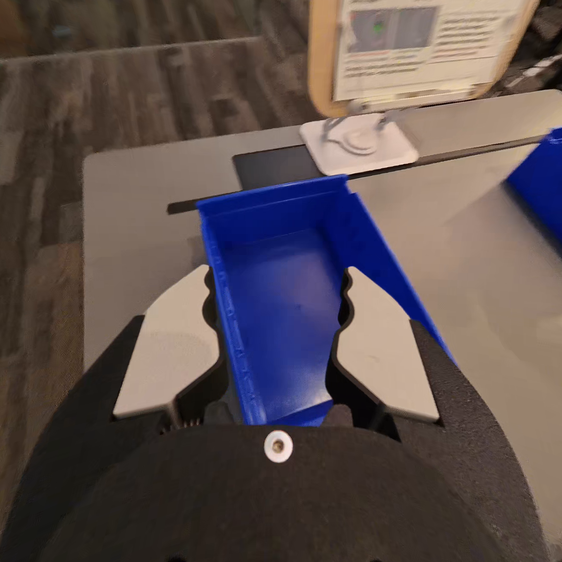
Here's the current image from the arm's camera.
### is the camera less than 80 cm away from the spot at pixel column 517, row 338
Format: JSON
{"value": true}

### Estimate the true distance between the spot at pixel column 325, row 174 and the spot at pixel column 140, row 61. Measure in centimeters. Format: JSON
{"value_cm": 238.2}

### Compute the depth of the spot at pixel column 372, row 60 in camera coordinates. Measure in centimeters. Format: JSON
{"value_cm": 31.6}

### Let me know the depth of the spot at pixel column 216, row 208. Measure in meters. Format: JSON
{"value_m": 0.313}

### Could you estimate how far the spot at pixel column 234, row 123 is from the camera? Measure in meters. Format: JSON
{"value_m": 1.617}

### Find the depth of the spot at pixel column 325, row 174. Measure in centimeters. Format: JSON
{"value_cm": 47.2}

